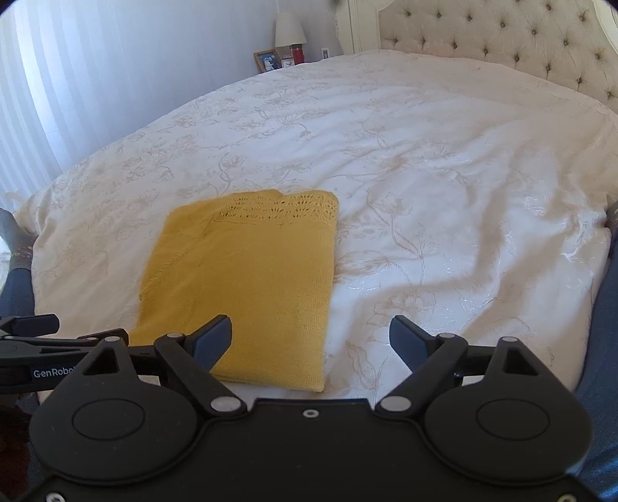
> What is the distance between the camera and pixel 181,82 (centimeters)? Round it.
The camera is 136 cm from pixel 181,82.
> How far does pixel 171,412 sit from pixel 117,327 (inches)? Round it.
Looks like 12 in.
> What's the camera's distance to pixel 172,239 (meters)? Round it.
Depth: 0.34 m.
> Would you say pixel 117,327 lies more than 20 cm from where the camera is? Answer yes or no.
Yes.
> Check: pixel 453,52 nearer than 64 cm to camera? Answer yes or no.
No.
